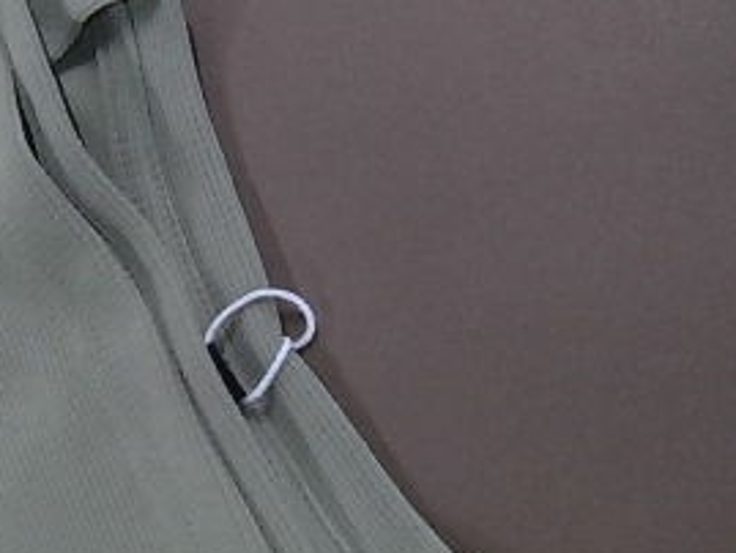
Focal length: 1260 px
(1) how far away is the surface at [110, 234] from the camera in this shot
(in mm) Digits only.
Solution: 289
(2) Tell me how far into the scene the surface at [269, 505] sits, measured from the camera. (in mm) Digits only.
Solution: 265
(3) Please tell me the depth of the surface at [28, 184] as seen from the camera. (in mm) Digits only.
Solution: 296
